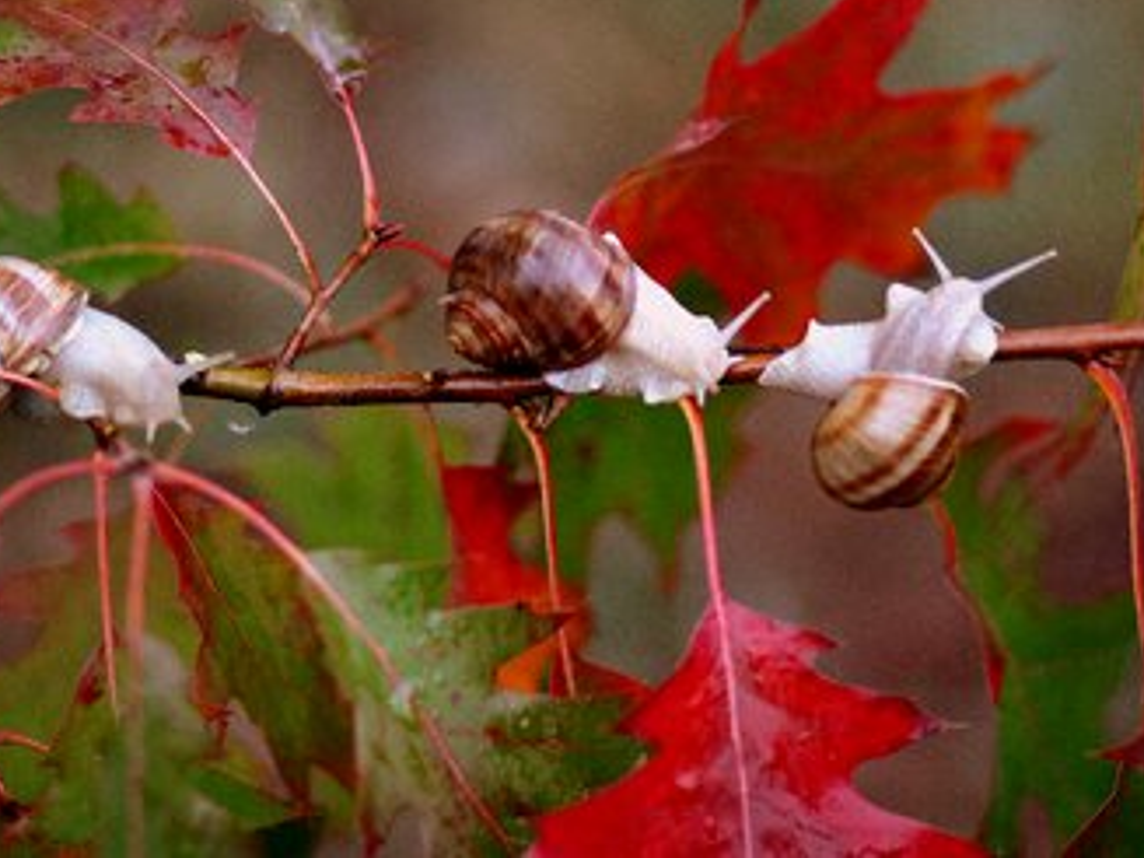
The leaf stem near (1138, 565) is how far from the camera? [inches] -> ~17.8 in
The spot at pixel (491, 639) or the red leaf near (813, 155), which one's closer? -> the spot at pixel (491, 639)
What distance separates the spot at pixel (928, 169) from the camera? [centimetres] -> ~55.3 cm
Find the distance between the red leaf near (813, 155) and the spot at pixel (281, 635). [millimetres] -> ~162 mm
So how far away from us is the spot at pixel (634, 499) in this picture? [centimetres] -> ~56.8 cm
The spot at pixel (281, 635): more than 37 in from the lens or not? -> no
